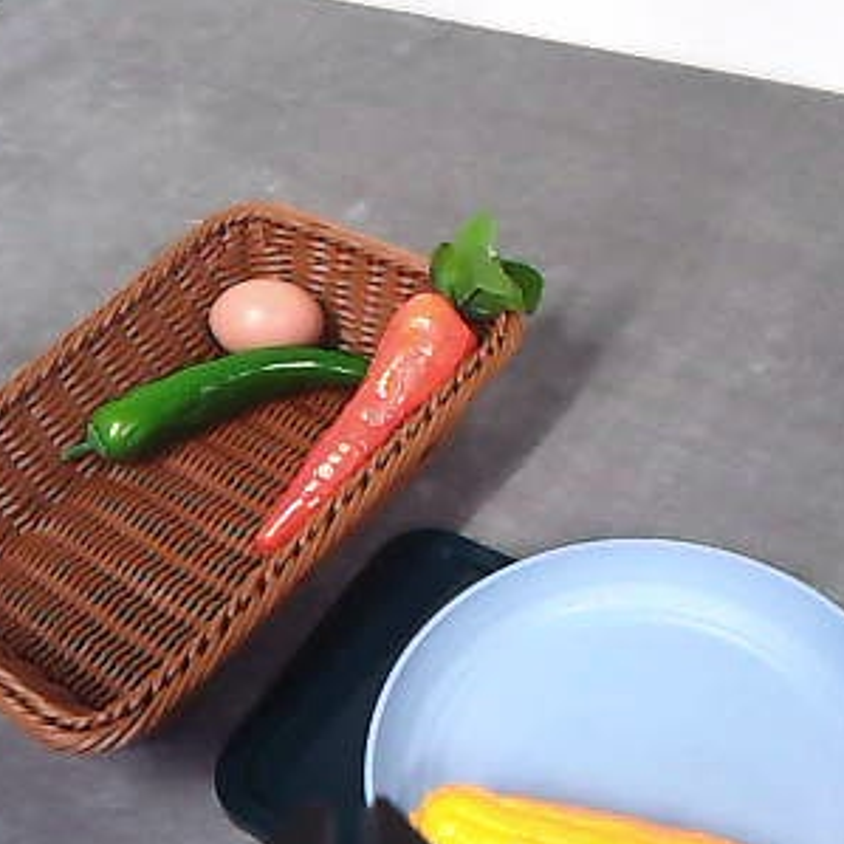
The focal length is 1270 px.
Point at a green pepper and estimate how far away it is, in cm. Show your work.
Location: (215, 396)
Opposite edges: (83, 438), (348, 350)
Apparent span = √((348 − 83)² + (438 − 350)²) = 279 px
Physical span ≈ 13.6 cm
Depth = focal length × physical span ÷ apparent span = 1270 × 13.6 ÷ 279 = 61.9 cm
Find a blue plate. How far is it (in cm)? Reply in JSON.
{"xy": [656, 676], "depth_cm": 50.7}
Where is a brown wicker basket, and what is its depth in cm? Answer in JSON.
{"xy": [40, 577], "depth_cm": 58.9}
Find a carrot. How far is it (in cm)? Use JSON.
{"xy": [368, 413], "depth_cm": 55.9}
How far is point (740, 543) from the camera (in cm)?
55.3
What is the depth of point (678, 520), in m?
0.567
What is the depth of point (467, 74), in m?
0.831
